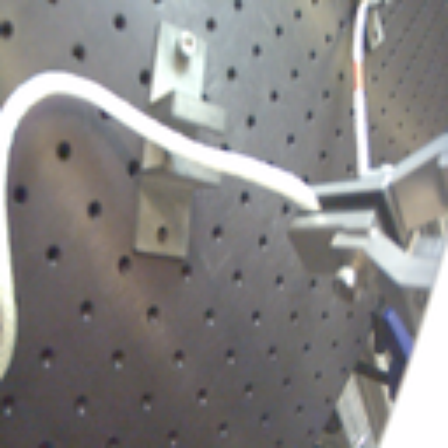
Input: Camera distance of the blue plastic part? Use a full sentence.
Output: The camera is separated from the blue plastic part by 11.8in.
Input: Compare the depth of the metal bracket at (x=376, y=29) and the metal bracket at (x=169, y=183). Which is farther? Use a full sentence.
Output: Of the metal bracket at (x=376, y=29) and the metal bracket at (x=169, y=183), the one farther from the camera is the metal bracket at (x=376, y=29).
